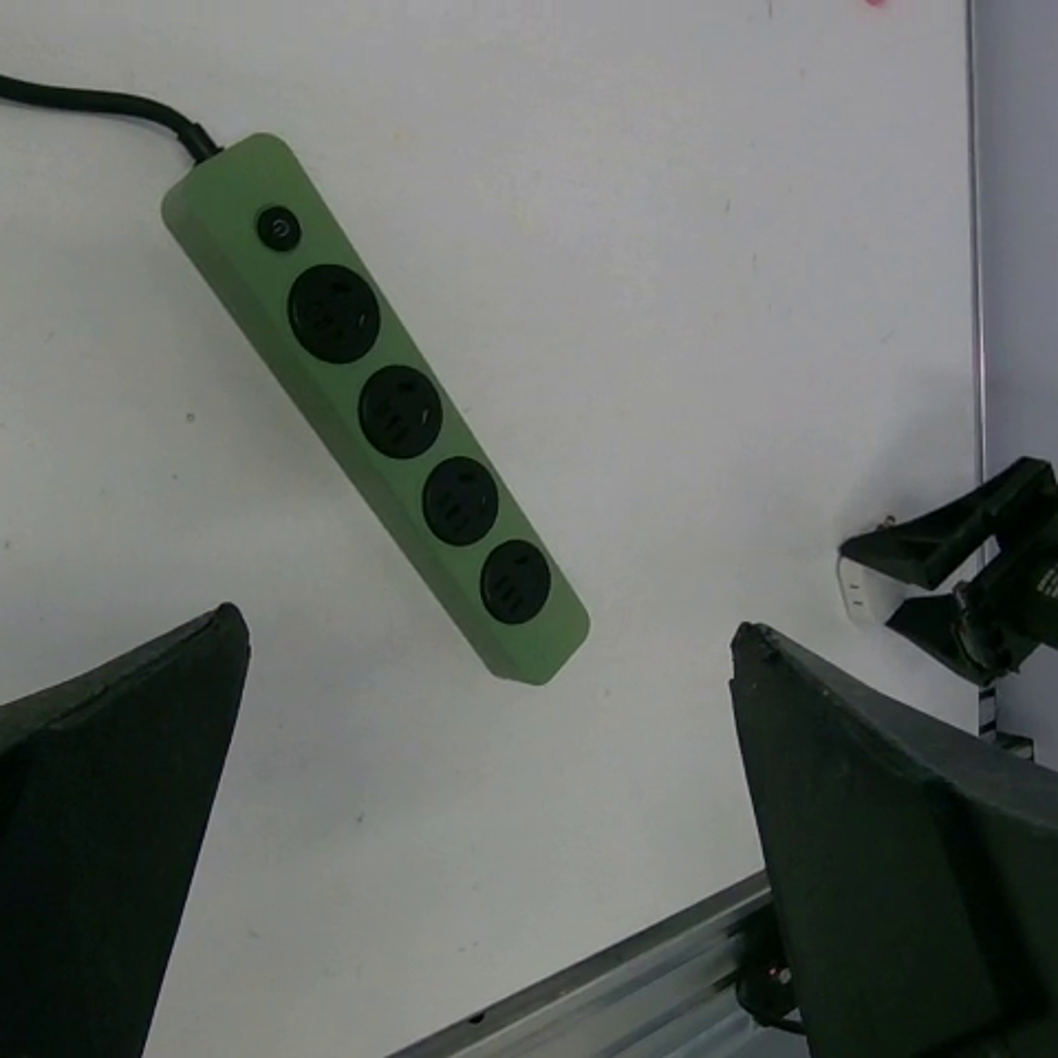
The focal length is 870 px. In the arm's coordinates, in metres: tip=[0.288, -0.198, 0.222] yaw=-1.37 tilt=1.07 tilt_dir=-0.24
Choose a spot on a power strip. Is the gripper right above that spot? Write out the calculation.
Power strip: at (247, 214)
Where the gripper would land: (152, 594)
Offset right in the picture ~ 0.019 m
Offset up in the picture ~ 0.134 m
Picture right, in the arm's axes = (cos(yaw), sin(yaw)) = (cos(-1.37), sin(-1.37)) = (0.199, -0.980)
Picture up, in the arm's axes = (-sin(yaw), cos(yaw)) = (0.980, 0.199)
Move = offset right * picture right + offset up * picture up = 0.019 * (0.199, -0.980) + 0.134 * (0.980, 0.199) = (0.135, 0.008) m
Target = tip + move = (0.288, -0.198) + (0.135, 0.008) = (0.423, -0.190) m
Length of the move = sqrt(0.135**2 + 0.008**2) = 0.135 m
Lined up (within 0.02 m)? 0.135 >= 0.02, so no
